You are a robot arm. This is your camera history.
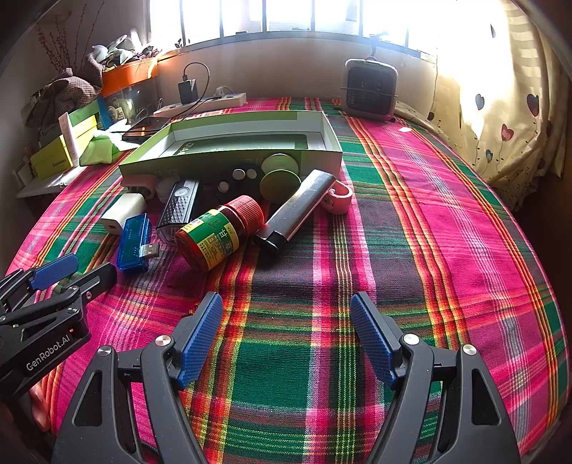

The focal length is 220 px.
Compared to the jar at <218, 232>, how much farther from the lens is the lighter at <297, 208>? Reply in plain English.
Roughly 27mm.
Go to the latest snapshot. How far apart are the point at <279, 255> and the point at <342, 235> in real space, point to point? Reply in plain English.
It's about 51mm.
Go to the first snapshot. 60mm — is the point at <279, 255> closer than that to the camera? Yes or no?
No.
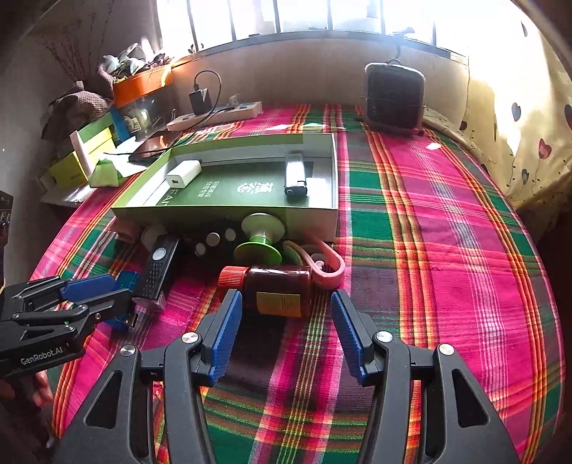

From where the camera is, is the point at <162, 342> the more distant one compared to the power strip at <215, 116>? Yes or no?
No.
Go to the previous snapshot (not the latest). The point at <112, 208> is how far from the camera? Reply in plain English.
I'd say 161mm.
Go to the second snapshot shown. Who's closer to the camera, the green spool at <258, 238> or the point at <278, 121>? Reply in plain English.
Going with the green spool at <258, 238>.
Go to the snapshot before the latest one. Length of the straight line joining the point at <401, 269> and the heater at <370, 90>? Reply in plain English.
My estimate is 394mm.
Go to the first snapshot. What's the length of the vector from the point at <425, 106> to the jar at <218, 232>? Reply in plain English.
Roughly 692mm.
